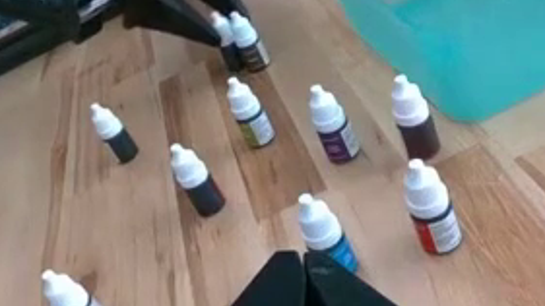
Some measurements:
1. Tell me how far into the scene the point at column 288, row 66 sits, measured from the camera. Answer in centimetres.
47.9cm
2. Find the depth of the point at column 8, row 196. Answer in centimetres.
49.6cm
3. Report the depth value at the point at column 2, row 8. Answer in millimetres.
714mm
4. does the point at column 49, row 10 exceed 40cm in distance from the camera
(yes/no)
yes
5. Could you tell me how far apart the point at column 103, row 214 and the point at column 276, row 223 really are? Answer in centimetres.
13.9cm
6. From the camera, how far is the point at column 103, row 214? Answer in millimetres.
423mm
